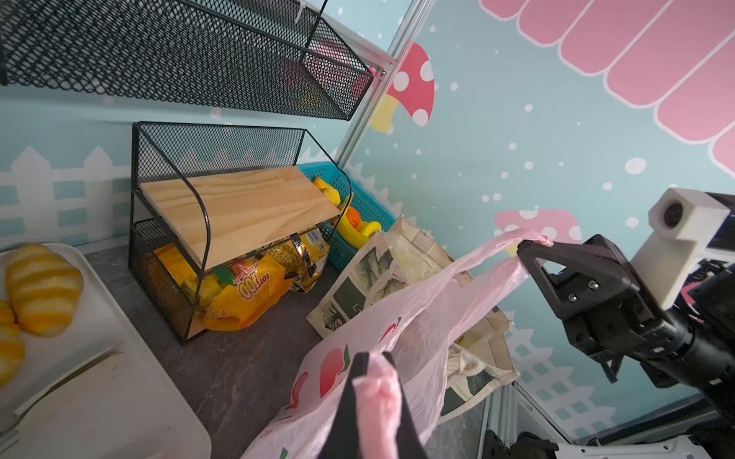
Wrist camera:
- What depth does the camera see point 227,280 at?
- Approximately 397 mm.
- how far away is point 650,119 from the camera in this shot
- Approximately 493 mm.
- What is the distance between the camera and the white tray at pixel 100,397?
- Approximately 306 mm.
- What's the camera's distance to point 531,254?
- Approximately 245 mm.
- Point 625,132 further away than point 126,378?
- Yes.
